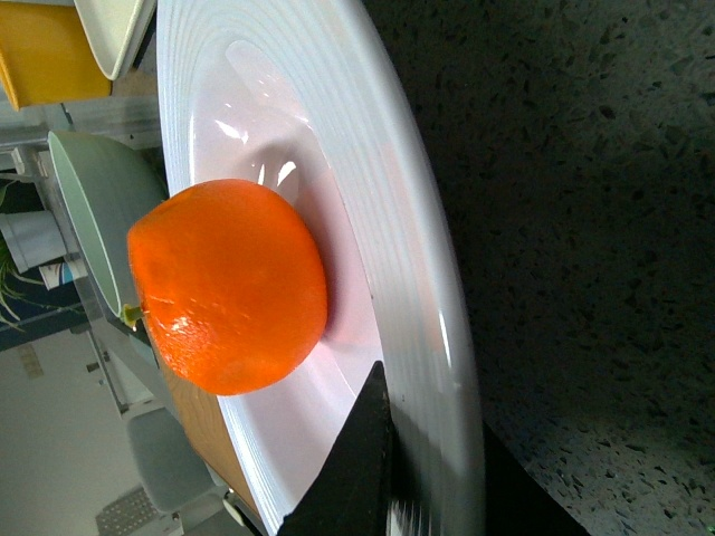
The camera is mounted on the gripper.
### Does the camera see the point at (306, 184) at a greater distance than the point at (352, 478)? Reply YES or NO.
YES.

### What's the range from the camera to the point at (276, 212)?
About 13.6cm.

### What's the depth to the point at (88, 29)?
About 31.2cm.

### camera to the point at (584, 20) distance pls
About 7.8cm.

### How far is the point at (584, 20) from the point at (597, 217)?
About 3.6cm.

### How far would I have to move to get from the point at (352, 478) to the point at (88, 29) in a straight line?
About 37.1cm.

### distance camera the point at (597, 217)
About 8.7cm.

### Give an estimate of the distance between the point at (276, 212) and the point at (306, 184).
About 1.5cm.

